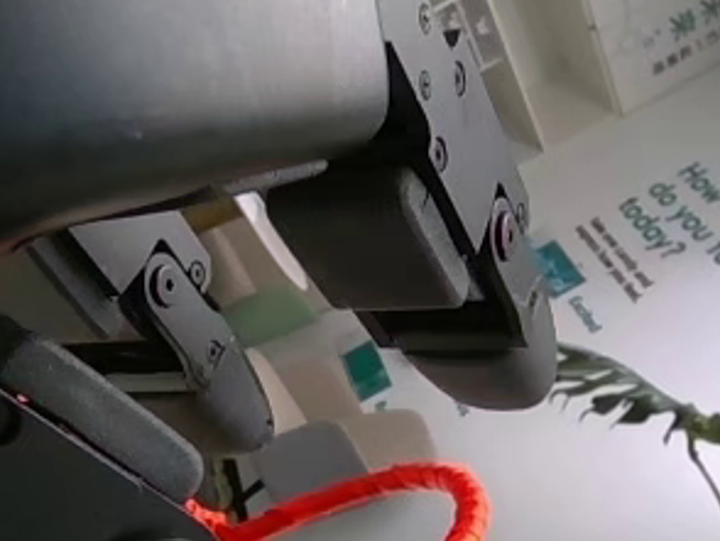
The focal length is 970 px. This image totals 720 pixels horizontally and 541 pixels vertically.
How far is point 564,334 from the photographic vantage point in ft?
11.354

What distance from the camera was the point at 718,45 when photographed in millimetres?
4077

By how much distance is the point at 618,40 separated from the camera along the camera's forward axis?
13.038ft

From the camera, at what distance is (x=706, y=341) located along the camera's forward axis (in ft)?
10.327

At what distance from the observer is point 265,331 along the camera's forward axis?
11.414ft

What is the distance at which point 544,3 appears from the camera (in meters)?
4.083

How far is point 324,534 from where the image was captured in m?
3.250
